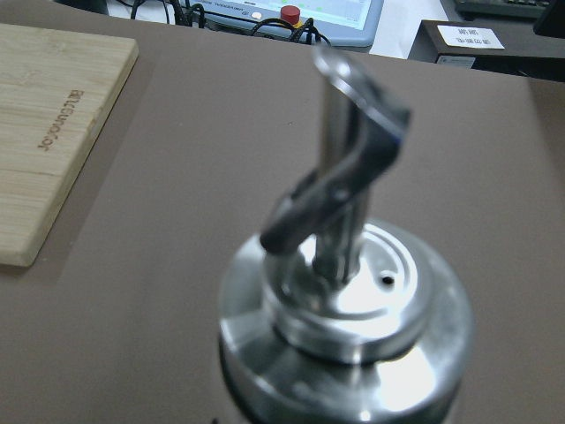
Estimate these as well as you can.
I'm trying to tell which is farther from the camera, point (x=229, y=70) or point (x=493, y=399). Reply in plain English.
I'd go with point (x=229, y=70).
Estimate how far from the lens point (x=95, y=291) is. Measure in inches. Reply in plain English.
Around 10.1 inches.
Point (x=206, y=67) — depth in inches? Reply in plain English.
About 15.7 inches.
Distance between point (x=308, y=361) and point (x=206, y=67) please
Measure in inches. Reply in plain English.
Estimated: 13.2 inches.
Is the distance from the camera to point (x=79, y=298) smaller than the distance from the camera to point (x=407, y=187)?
Yep
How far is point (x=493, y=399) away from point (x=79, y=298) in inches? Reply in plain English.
Around 10.1 inches, point to point.
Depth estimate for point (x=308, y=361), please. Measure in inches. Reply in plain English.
I'd estimate 5.3 inches.
